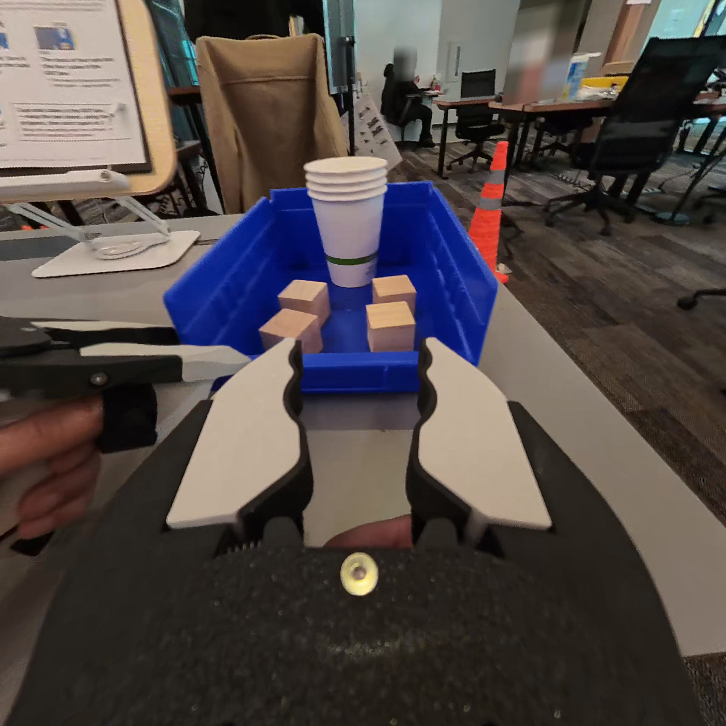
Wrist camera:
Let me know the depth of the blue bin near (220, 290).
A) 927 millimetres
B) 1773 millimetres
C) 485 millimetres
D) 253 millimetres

D) 253 millimetres

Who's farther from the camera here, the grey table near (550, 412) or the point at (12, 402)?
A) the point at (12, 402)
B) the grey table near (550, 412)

B) the grey table near (550, 412)

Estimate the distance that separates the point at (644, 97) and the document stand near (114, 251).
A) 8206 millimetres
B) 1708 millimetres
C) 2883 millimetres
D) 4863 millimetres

C) 2883 millimetres

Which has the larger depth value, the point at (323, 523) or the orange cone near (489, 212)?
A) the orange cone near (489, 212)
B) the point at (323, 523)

A) the orange cone near (489, 212)

